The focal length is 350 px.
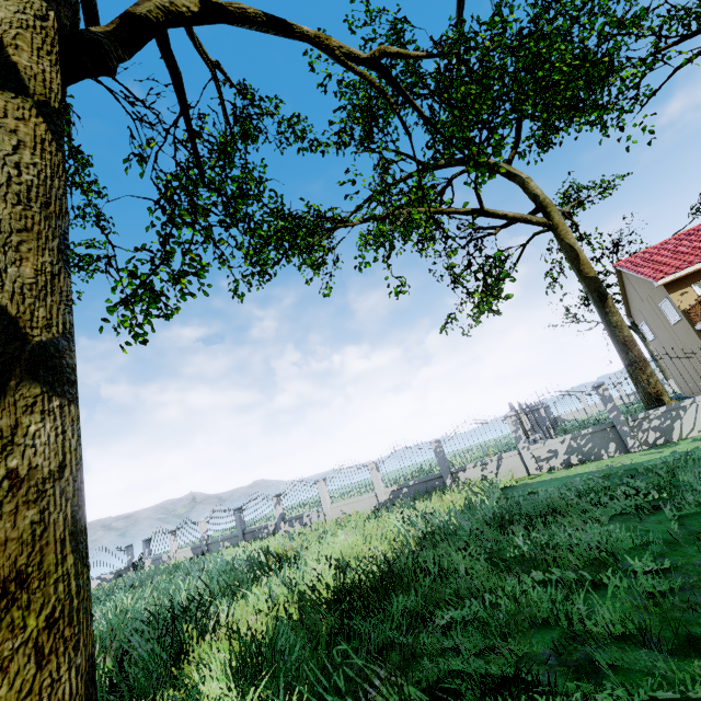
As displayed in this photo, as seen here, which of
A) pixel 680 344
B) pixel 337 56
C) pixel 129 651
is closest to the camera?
pixel 129 651

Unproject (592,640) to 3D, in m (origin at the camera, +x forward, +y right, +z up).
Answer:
(3.14, 2.16, -2.60)

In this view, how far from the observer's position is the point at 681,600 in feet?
10.9

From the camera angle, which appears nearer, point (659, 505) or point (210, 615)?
point (659, 505)

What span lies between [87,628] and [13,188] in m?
3.64

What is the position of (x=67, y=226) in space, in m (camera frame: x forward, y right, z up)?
(3.44, -2.78, 1.22)

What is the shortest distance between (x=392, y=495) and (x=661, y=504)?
11.1m

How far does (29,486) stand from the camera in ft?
8.10

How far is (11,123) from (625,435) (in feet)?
51.1

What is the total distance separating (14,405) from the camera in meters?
2.57

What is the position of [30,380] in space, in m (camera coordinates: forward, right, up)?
(2.67, -2.44, -0.23)

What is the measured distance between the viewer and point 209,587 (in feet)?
27.1

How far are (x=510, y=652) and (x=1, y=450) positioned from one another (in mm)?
4600

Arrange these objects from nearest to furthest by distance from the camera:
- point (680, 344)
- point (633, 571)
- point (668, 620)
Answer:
point (668, 620) → point (633, 571) → point (680, 344)

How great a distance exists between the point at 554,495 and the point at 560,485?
108 centimetres

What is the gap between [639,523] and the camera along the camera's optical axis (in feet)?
17.8

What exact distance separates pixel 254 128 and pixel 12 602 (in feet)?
70.7

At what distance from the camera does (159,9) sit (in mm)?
5488

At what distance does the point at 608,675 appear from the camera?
9.02ft

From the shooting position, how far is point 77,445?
2916 mm

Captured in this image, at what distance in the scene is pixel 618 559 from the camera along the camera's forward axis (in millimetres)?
4465

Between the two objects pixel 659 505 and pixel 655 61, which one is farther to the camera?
pixel 655 61
